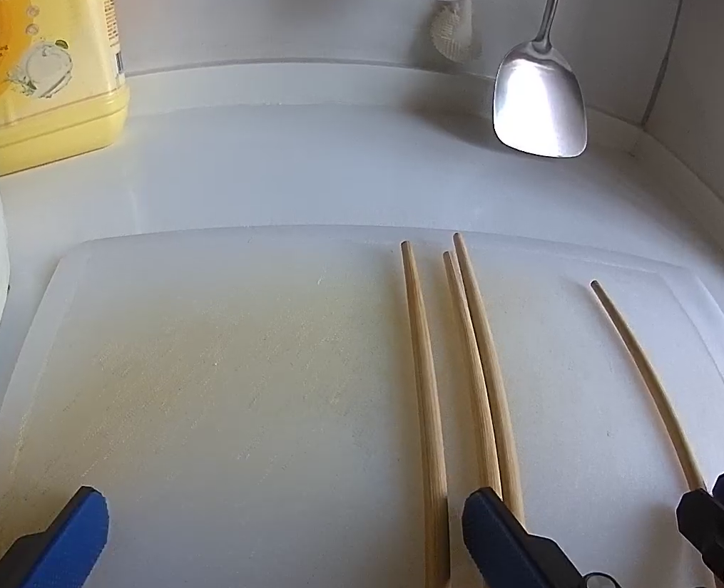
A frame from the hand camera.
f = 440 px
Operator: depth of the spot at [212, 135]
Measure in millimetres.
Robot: 287
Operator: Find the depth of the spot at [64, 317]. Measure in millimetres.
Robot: 142
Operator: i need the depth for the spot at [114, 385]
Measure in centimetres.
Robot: 12.5
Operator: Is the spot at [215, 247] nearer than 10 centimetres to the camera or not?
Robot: no
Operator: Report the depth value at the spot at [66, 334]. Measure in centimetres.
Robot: 13.7
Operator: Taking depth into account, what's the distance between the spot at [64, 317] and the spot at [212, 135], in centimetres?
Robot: 19.0
